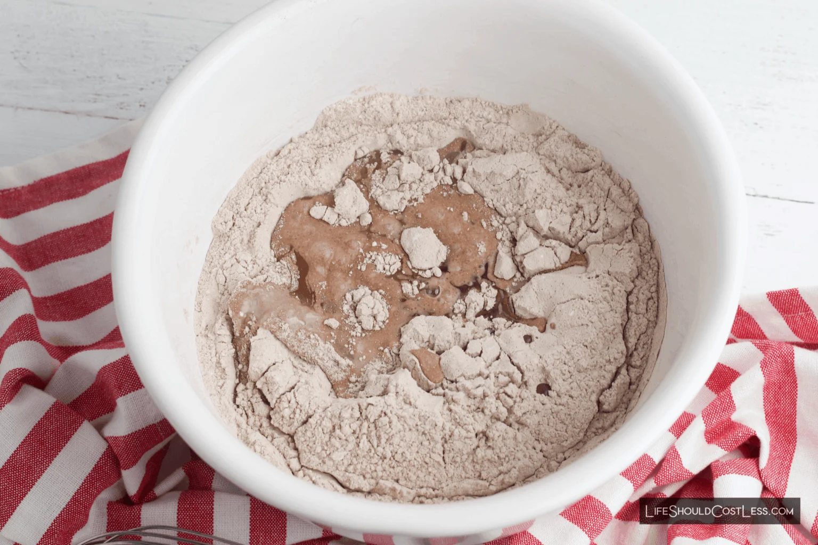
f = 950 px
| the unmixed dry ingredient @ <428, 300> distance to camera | 36.3 cm |
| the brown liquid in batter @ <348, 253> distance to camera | 36.9 cm |
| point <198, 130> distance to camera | 34.7 cm |
